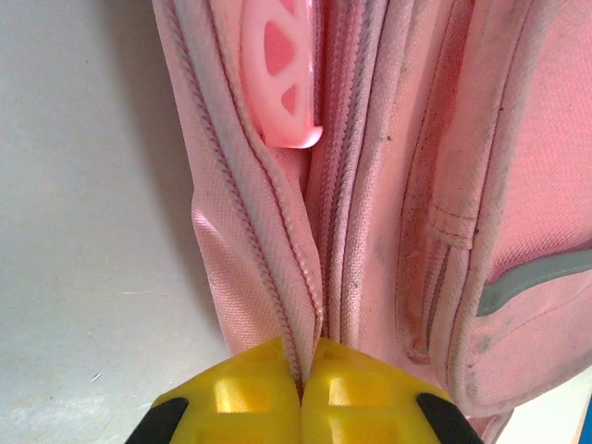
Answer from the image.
| the pink plastic buckle approach depth from fingertips | 24 mm |
| the pink backpack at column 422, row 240 approach depth from fingertips | 37 mm |
| TCP aim correction toward the pink backpack | Right 39 mm, up 13 mm |
| the pink plastic buckle sideways distance from gripper | Left 6 mm |
